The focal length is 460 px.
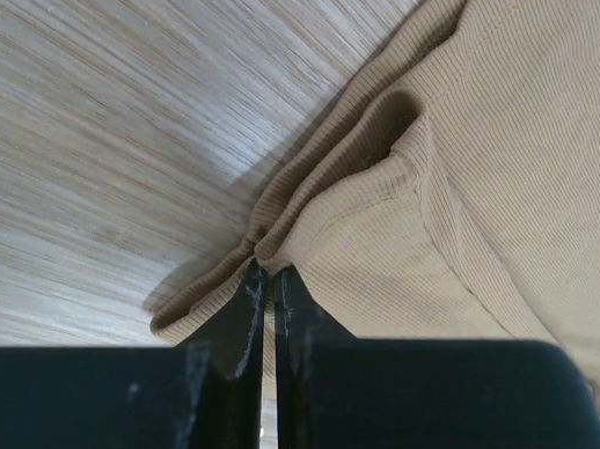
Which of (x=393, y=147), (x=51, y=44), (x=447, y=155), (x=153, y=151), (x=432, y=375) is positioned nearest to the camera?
(x=432, y=375)

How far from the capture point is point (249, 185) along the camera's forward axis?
141mm

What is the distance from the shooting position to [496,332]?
25.1cm

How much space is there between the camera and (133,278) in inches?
5.51

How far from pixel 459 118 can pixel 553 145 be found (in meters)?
0.060

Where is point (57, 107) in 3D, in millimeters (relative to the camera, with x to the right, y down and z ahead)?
(-59, -28, 107)

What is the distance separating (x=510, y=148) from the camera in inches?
7.16

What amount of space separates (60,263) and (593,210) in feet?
0.799

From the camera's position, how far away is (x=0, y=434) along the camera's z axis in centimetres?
3.0

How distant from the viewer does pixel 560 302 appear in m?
0.268

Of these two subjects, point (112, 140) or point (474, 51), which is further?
point (474, 51)

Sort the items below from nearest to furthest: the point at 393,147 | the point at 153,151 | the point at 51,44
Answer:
the point at 51,44 < the point at 153,151 < the point at 393,147

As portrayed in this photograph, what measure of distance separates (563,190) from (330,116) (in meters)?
0.136

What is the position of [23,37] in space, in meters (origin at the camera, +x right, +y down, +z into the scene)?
(-0.061, -0.041, 0.097)

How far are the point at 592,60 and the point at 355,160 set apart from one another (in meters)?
0.110

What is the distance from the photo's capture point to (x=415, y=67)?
141 mm

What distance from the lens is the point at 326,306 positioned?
17.8 cm

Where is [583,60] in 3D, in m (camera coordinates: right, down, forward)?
(0.109, -0.063, 0.176)

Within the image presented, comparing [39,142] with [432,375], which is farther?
[39,142]

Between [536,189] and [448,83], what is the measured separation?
0.274ft

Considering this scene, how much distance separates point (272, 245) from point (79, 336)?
6.8 cm

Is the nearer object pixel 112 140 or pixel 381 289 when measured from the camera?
pixel 112 140

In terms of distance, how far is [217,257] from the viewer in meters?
0.150
